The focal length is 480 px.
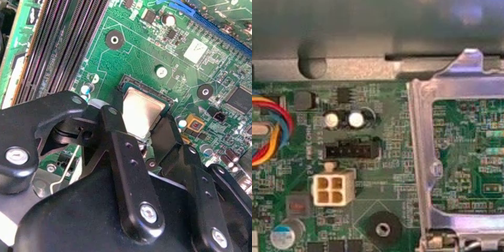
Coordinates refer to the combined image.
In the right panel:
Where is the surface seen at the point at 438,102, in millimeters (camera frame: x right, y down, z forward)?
(20, -8, 158)

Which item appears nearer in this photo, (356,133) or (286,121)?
(286,121)

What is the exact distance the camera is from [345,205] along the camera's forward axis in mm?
164

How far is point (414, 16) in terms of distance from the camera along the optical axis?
10.2 centimetres

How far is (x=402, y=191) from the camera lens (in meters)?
0.16

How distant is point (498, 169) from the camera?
15.4 centimetres

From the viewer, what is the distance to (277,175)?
0.553ft

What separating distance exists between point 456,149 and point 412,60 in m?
0.04

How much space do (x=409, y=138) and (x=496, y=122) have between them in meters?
0.03

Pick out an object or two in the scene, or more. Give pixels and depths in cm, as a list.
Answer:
- green motherboard [269, 201]: 16.9 cm

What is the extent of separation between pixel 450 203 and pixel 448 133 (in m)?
0.02

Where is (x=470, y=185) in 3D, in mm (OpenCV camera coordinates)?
(31, 20, 156)

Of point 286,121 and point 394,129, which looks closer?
point 286,121

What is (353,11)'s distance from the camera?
9.8 cm

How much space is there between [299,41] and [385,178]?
0.05 m

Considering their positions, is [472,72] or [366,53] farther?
[366,53]

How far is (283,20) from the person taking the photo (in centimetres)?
11.0

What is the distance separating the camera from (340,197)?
0.508ft
